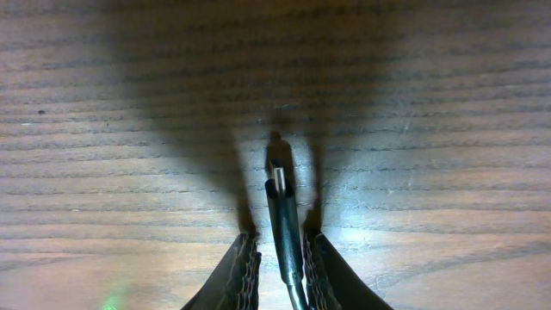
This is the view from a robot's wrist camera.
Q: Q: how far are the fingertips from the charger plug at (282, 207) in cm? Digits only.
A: 2.5
